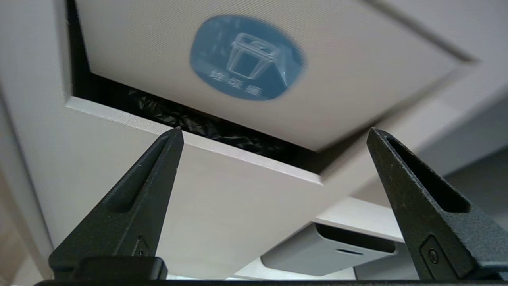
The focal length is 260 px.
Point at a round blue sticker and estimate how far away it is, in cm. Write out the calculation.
Location: (246, 58)
Opposite edges: (194, 41), (298, 76)
Span in pixels = sqrt((298 - 194)^2 + (76 - 41)^2) = 110 px
True span: about 9.0 cm
Depth = focal length * true span / span in pixels = 260 * 9.0 / 110 = 21.3 cm
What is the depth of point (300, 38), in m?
0.194
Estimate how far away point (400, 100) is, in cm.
23.4
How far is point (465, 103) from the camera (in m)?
0.227
